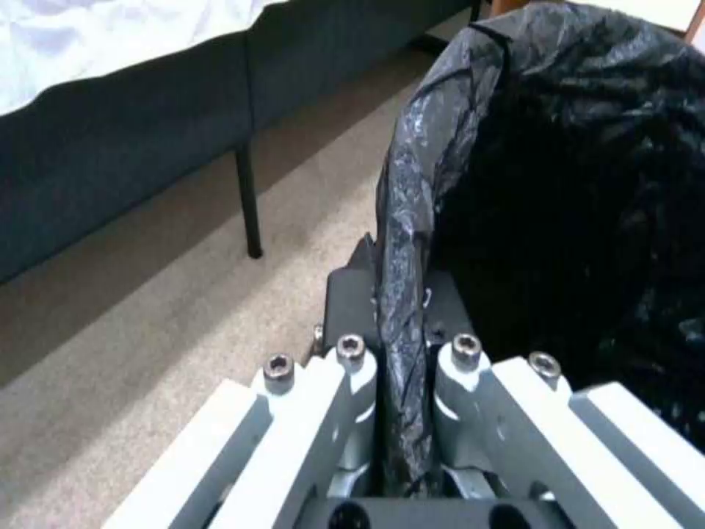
[request] Tell me which of the spot at (87, 268) and the spot at (456, 128) sits nearer to the lens. Tell me briefly.
[reply] The spot at (456, 128), it seems.
[request] How far is the spot at (53, 444) from where the picture was taken? Tell me briefly.
[reply] Close to 453 mm.
[request] How far into the scene is the spot at (147, 250), counting from the camera? Tell me briefly.
[reply] 662 mm.
